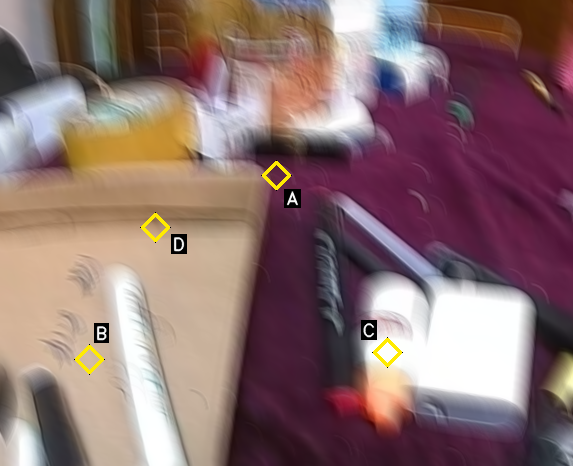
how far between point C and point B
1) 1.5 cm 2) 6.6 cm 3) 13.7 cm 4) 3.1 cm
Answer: 3) 13.7 cm
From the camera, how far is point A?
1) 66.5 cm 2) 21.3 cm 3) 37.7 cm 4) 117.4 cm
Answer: 3) 37.7 cm
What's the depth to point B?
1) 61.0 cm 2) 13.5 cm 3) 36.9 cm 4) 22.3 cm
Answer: 4) 22.3 cm
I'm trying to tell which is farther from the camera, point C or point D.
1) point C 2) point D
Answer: 2) point D
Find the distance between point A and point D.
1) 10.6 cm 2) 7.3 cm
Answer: 1) 10.6 cm
